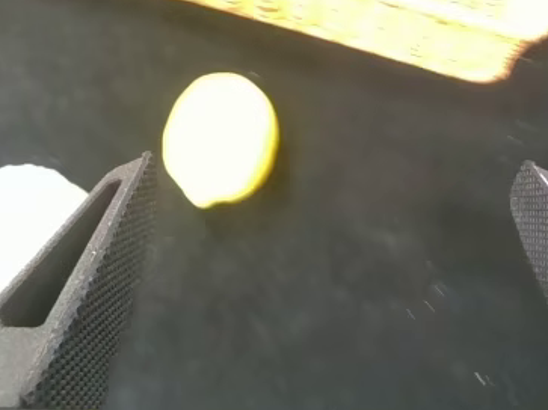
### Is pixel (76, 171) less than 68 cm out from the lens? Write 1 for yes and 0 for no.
1

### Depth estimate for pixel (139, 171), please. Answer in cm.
11.8 cm

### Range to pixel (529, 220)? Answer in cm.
11.8 cm

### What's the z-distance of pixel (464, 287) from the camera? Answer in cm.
32.0 cm

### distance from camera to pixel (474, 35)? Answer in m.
0.314 m

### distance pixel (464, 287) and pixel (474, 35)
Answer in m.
0.166 m

